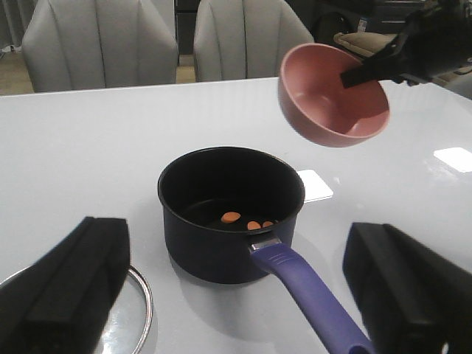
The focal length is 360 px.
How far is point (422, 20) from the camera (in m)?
0.364
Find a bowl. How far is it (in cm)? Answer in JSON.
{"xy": [335, 116], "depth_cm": 45.3}
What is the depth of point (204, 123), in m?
0.750
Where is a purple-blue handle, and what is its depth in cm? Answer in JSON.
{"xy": [333, 324], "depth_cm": 26.1}
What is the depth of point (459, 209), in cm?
54.6
